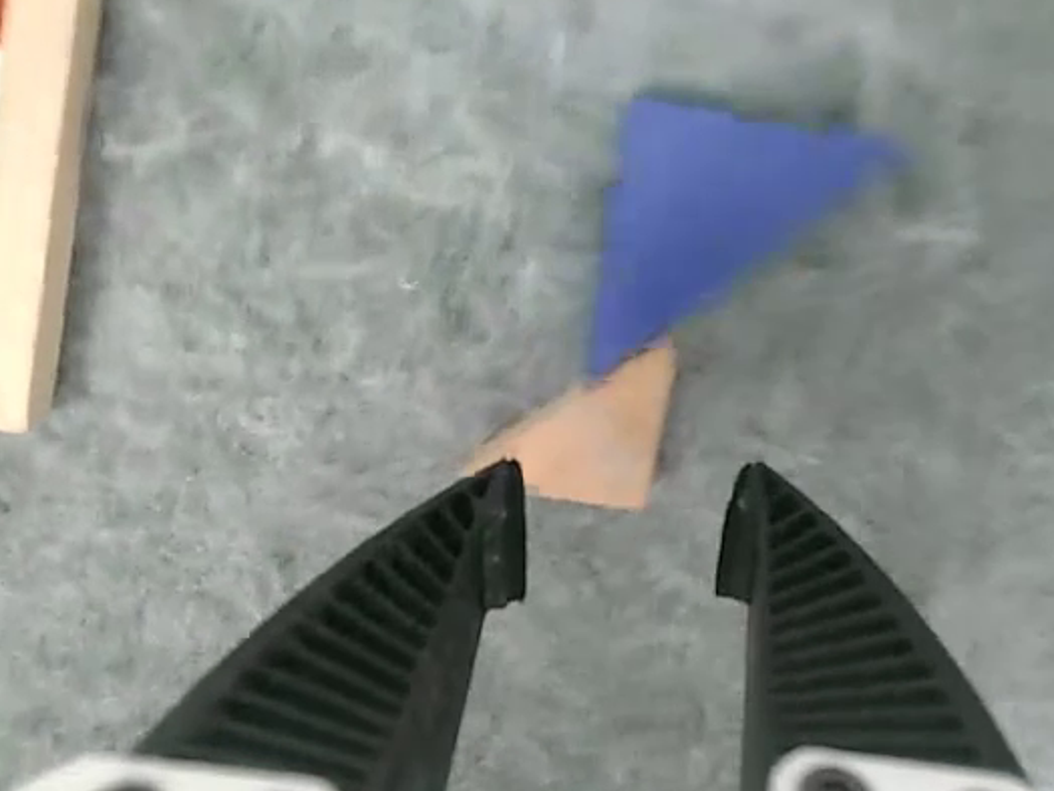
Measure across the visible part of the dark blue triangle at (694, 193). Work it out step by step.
Real size ~ 3.4 cm
Endpoints: (630, 106), (749, 266)
Size in pixels = sqrt((749 - 630)**2 + (266 - 106)**2) = 199 px
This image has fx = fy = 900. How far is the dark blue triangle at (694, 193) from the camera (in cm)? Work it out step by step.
Depth = focal length * real size / size in pixels = 900 * 3.4 / 199 = 15.4 cm
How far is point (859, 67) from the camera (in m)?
0.159
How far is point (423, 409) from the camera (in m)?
0.169
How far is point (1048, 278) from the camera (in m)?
0.171
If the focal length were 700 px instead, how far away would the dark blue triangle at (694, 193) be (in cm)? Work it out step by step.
Depth = focal length * real size / size in pixels = 700 * 3.4 / 199 = 12.0 cm
